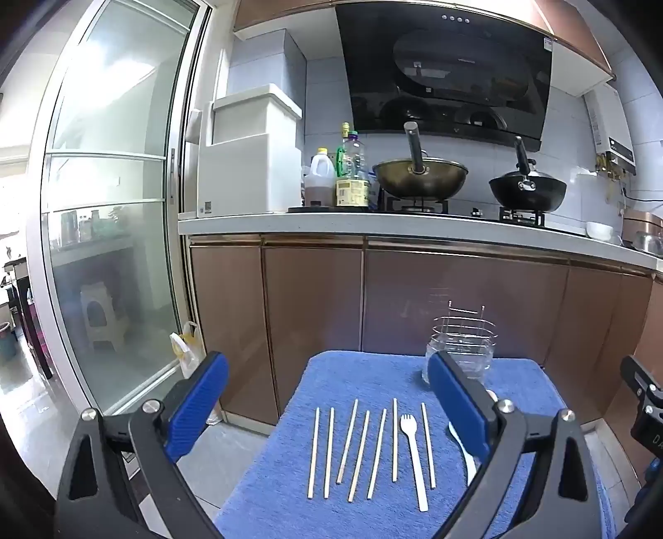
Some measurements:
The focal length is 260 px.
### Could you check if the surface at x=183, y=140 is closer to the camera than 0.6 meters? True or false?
False.

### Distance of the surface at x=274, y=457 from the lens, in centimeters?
31.2 centimeters.

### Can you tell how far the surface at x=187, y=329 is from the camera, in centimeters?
87.0 centimeters.

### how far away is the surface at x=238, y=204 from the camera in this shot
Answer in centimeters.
61.3 centimeters.

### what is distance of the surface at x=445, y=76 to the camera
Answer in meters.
0.599 meters.

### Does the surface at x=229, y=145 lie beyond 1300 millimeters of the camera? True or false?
False.

